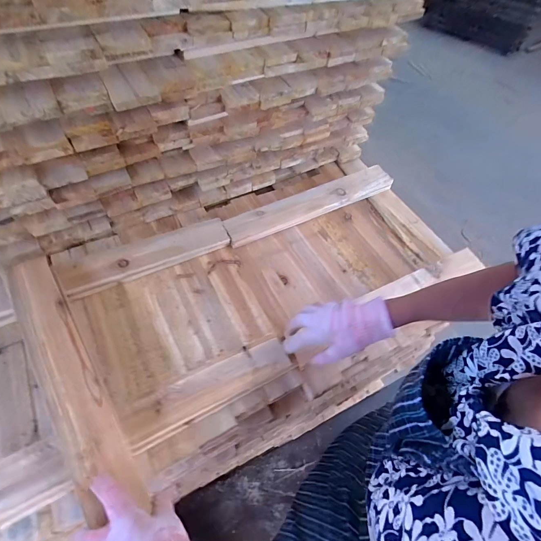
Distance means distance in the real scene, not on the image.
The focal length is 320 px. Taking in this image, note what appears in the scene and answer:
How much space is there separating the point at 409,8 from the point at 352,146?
31.8 cm

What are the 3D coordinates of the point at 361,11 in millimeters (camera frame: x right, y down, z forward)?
(178, -506, 634)

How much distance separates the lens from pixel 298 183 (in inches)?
35.86

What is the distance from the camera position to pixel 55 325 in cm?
52.9

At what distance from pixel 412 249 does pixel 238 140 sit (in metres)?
0.490

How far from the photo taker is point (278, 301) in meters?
0.699

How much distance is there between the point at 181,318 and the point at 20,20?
0.495 meters

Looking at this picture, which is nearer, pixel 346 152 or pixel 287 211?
pixel 287 211

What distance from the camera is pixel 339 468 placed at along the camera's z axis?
0.620 meters

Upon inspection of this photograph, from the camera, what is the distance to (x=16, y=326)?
1.928 ft

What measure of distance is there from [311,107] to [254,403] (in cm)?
63.5

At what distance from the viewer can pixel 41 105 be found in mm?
458

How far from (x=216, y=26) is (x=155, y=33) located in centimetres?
10.1

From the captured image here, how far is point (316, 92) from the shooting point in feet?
2.357

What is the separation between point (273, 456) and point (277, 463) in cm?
2.6

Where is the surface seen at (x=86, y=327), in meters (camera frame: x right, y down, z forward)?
(-0.352, 0.109, 0.611)

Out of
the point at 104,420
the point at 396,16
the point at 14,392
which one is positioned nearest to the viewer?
the point at 104,420

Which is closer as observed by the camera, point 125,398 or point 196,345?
point 125,398

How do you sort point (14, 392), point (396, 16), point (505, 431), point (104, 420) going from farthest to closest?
1. point (396, 16)
2. point (14, 392)
3. point (104, 420)
4. point (505, 431)

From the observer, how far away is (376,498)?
0.988 ft

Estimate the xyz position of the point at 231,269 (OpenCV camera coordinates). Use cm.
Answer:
(-8.9, -0.2, 72.9)

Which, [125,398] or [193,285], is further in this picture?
[193,285]

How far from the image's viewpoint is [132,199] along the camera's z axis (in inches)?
28.19
